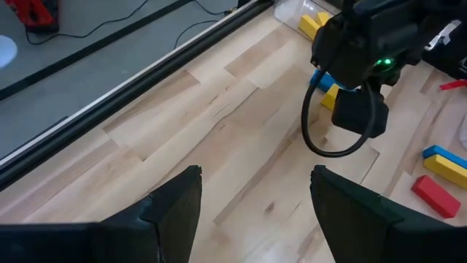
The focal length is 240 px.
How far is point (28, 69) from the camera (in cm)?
140.2
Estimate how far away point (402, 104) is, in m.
0.45
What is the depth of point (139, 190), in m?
0.33
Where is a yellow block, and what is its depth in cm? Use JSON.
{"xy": [438, 164], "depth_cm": 37.3}
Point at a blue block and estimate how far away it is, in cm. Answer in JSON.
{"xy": [435, 150], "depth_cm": 38.2}
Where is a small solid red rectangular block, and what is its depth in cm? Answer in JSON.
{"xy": [428, 190], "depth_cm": 35.8}
